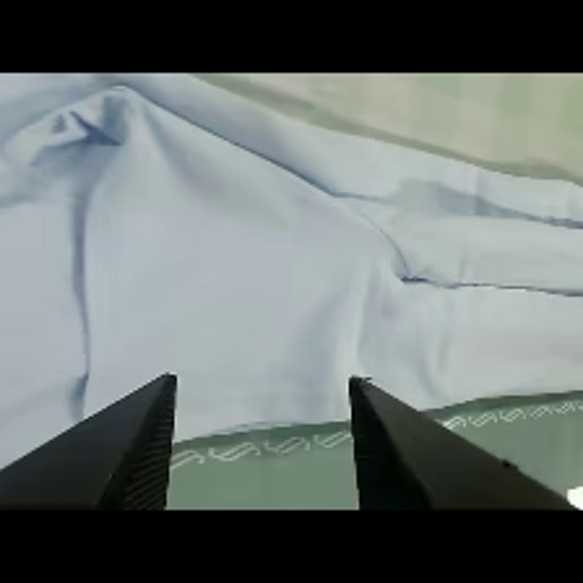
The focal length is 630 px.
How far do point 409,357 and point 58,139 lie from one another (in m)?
0.251

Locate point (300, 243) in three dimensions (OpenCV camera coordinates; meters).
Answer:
(0.016, -0.033, 0.349)

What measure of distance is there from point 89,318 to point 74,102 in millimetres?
96

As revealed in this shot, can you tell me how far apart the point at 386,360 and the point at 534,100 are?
0.217 meters

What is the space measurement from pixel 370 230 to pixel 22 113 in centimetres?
20.3

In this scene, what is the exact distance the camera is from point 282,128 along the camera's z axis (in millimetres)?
332

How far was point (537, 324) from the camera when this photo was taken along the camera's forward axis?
48.0cm

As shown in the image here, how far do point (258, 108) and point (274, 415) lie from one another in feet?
0.547

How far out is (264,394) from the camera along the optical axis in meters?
0.347

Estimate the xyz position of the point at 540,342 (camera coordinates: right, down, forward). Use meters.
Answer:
(0.208, 0.032, 0.484)

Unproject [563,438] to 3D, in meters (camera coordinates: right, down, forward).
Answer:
(0.241, 0.113, 0.515)

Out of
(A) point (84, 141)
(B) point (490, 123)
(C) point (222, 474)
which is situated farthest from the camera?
(B) point (490, 123)

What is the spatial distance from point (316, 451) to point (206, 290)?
124mm

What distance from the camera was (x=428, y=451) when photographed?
0.090 metres

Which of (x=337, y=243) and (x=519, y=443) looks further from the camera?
(x=519, y=443)

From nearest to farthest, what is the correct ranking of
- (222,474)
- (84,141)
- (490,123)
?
(84,141)
(222,474)
(490,123)

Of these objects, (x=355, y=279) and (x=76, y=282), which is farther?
(x=355, y=279)

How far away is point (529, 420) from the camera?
19.20 inches

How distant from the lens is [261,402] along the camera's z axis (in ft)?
1.136

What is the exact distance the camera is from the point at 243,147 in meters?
0.322

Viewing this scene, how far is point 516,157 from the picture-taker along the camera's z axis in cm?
44.1

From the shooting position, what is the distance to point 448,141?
40.2 cm

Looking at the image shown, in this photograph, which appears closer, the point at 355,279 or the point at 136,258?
the point at 136,258
